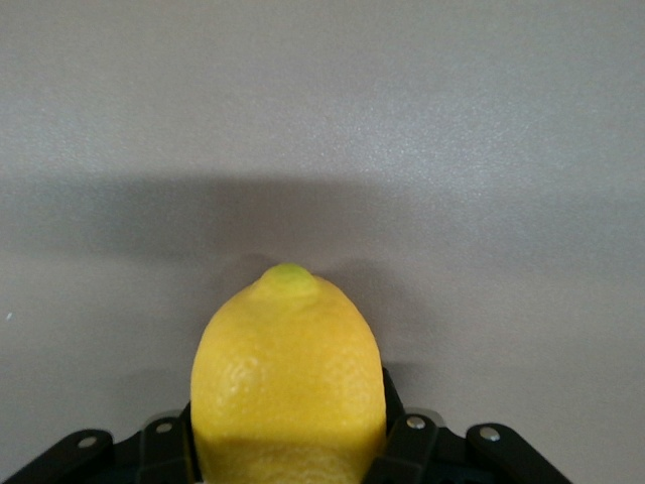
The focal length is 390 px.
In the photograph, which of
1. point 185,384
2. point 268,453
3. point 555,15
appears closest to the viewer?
point 268,453

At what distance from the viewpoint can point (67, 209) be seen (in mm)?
148

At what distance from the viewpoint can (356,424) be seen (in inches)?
4.04

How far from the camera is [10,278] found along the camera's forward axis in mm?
153

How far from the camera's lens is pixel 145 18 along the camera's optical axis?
0.451ft

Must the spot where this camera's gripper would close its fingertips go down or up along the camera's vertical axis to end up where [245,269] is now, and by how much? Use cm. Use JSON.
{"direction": "up", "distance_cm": 5.0}

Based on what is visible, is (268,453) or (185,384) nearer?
(268,453)

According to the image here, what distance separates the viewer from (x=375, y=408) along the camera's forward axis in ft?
0.36

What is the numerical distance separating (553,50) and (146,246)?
0.545 ft

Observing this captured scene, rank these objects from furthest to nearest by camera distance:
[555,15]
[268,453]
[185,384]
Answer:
1. [185,384]
2. [555,15]
3. [268,453]

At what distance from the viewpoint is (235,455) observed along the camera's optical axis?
0.327 feet

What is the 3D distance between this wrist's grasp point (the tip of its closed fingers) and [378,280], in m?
0.06

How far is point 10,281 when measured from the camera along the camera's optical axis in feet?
0.50

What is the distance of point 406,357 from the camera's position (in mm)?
156

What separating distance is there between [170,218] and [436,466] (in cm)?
12.1

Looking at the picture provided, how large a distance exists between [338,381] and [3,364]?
14.6 centimetres

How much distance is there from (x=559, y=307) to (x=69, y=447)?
0.17m

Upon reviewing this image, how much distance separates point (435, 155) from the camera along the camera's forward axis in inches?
5.65

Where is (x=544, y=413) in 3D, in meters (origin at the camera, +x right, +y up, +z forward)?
(0.090, -0.070, 0.159)

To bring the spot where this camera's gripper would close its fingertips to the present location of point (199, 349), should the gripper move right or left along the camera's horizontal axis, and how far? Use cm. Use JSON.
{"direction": "left", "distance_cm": 2.7}

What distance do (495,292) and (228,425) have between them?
108 mm

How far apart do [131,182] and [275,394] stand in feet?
0.32

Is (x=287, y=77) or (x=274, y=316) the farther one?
(x=287, y=77)

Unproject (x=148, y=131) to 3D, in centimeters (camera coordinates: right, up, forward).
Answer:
(-6.5, 4.1, 14.4)

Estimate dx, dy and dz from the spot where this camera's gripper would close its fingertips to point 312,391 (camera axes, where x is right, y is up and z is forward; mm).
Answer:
(8, 21, -62)

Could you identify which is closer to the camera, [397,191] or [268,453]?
[268,453]

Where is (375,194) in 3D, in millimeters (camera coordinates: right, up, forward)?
(19, 18, 146)
